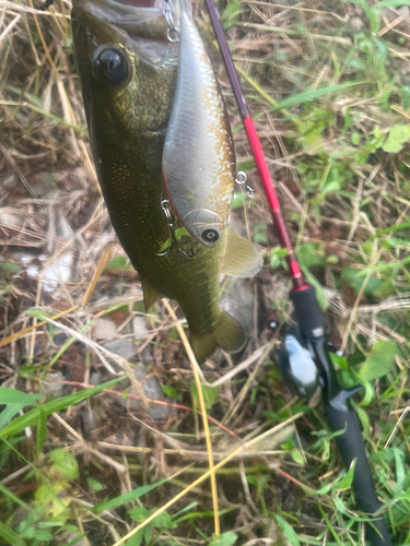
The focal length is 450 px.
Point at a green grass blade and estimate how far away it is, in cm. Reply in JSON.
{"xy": [313, 95], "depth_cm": 37.9}
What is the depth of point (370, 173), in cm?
40.5
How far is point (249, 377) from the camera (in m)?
0.381
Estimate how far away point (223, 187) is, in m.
0.251
